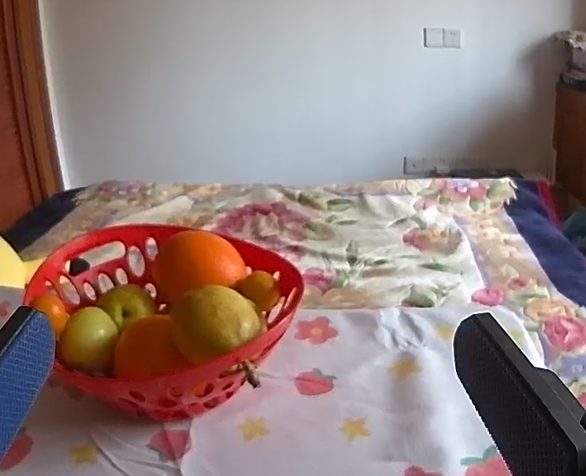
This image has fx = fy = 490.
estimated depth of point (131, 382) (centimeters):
28.0
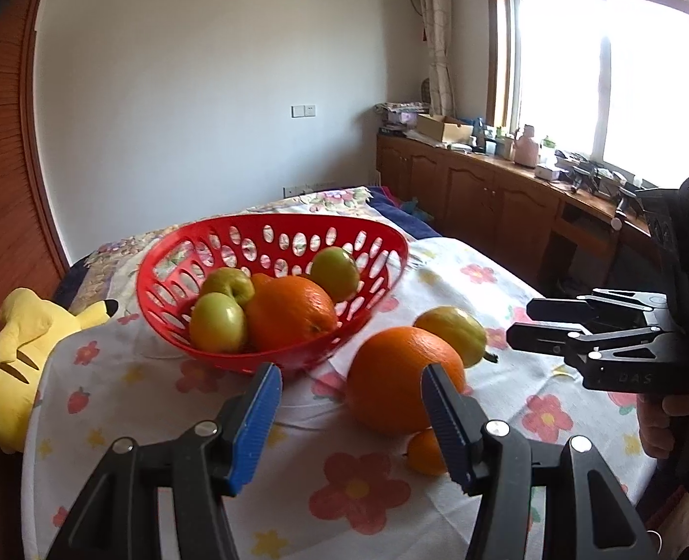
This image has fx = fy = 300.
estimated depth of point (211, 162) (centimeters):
176.3
